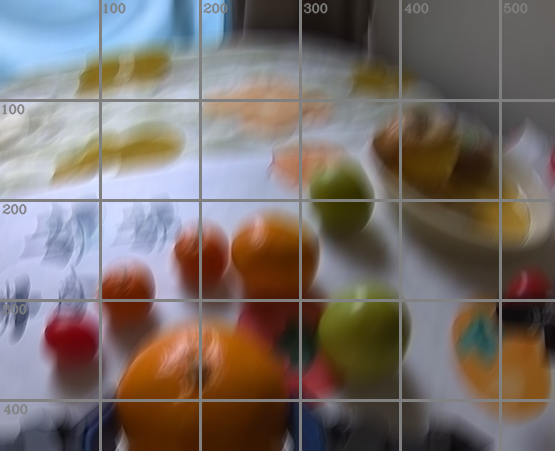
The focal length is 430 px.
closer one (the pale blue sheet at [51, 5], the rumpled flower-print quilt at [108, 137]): rumpled flower-print quilt
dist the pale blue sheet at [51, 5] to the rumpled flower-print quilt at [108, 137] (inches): 35.3
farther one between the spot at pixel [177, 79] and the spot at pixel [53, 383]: spot at pixel [177, 79]
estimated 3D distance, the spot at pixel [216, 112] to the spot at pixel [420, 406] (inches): 31.5
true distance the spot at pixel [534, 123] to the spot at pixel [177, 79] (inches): 37.1
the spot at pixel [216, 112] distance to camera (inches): 35.9
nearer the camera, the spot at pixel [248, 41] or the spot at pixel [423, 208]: spot at pixel [423, 208]
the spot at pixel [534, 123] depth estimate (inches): 37.3
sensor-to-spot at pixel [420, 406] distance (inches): 9.1
